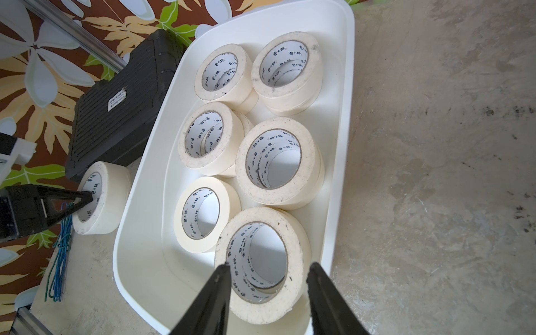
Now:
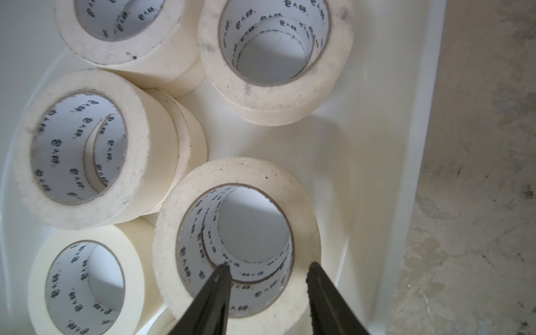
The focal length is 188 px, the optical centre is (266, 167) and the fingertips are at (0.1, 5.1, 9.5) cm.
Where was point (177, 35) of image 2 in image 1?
[242, 80]
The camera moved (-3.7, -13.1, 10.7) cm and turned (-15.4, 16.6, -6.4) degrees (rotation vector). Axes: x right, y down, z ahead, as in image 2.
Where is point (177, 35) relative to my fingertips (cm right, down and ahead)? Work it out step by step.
Match in image 1: (242, 80)
Lens distortion: small, but non-square pixels can throw off triangulation
Depth by eye ≈ 14.5 cm
Right of the camera ≈ -6.9 cm
Down from the camera ≈ -9.5 cm
From the fingertips = (right, down, depth) - fingertips = (-6.9, -9.5, 14.5) - (0.1, 5.1, 9.5) = (-7.0, -14.6, 5.0) cm
Between the fingers? no
